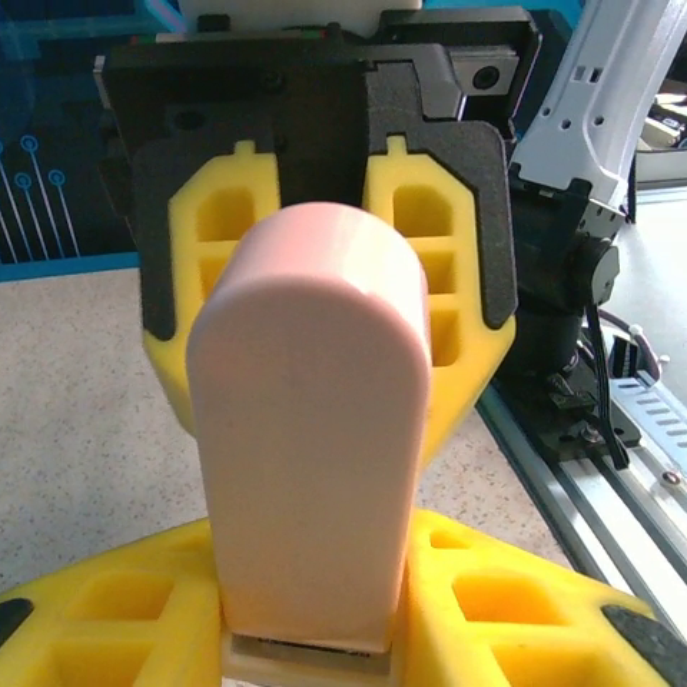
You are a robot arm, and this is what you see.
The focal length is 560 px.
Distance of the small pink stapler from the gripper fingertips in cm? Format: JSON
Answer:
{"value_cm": 5.2}
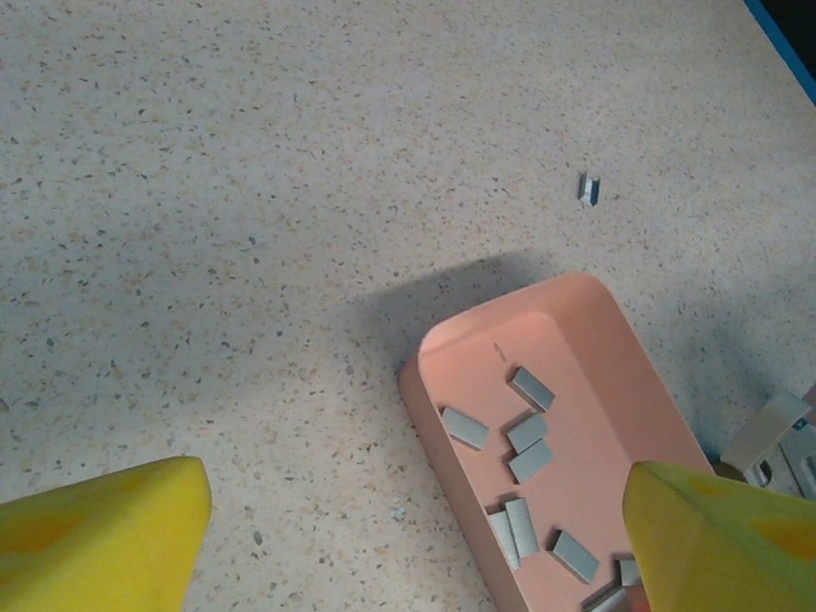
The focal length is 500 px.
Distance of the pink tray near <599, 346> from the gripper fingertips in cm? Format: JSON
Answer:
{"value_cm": 22.5}
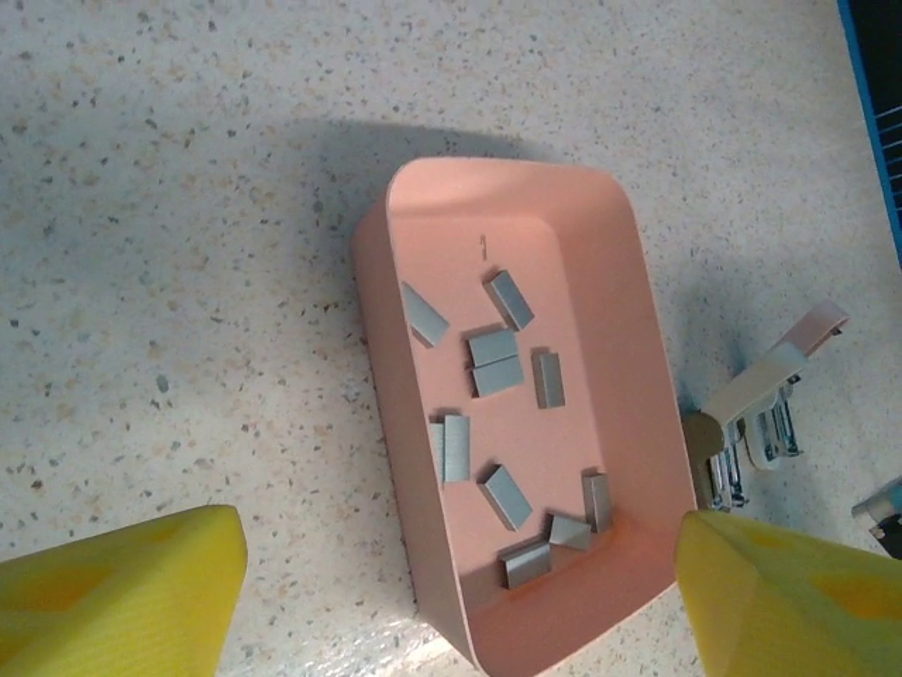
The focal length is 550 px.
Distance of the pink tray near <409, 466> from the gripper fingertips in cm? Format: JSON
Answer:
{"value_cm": 10.0}
